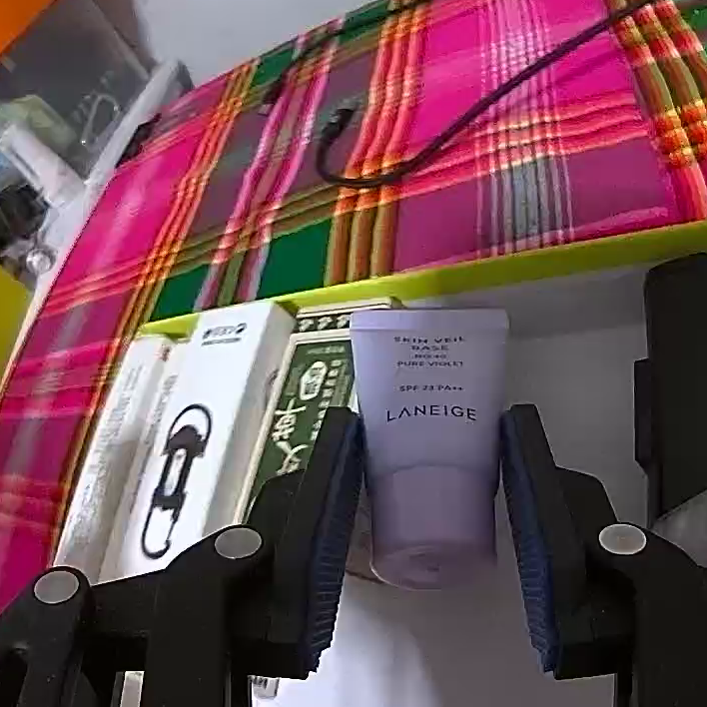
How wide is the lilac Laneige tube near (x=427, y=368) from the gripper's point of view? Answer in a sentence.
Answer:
The true width of the lilac Laneige tube near (x=427, y=368) is 2.4 centimeters.
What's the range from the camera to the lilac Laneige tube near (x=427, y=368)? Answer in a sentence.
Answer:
The distance from the camera to the lilac Laneige tube near (x=427, y=368) is 12.0 centimeters.
